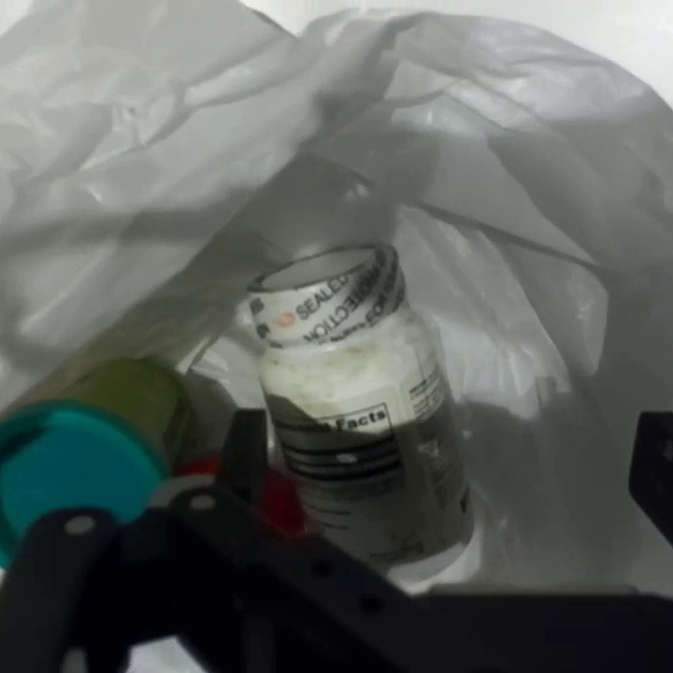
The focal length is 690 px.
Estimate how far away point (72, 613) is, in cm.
8.9
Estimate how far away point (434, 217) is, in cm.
18.1
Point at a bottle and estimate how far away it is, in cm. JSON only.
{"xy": [357, 420], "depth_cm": 16.2}
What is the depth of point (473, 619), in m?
0.089
